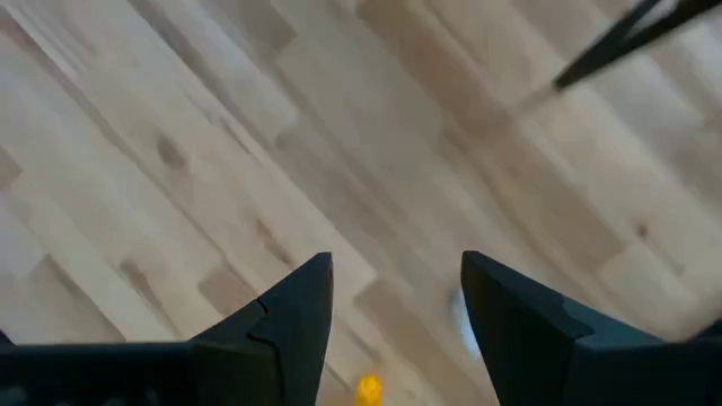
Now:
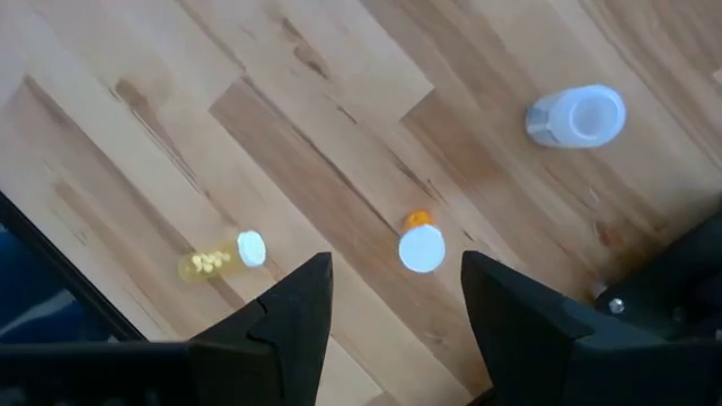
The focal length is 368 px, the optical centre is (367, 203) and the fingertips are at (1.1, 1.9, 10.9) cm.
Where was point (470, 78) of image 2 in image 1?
[407, 270]
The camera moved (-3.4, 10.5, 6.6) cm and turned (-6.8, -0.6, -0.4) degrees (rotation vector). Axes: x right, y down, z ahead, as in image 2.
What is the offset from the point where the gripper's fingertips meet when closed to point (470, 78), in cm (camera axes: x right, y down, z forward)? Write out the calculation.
Same point in image 1: (407, 270)
Lens distortion: small
With the camera's turn undone = (407, 270) rotated by (6.8, 0.6, 0.4) degrees = (410, 226)
Parallax in y = 226 - 78 = 148 px
Pixels from centre = 226 - 203 = 23 px
Depth = (focal length * move down - pixels from centre * move ahead) / parallax = (368 * 10.5 - 23 * 6.6) / 148 = (3864 - 151.8) / 148 = 3712.2 / 148 = 25.1 cm
Right of the camera = (x - centre x) * depth / focal length = (470 - 367) * 25.1 / 368 = 7.0 cm
Down from the camera = (y - centre y) * depth / focal length = (78 - 203) * 25.1 / 368 = -8.5 cm
From the fingertips = (right, down, depth) - fingertips = (7.0, -8.5, 25.1) - (1.1, 1.9, 10.9) = (5.9, -10.4, 14.2) cm
Between the fingers? no
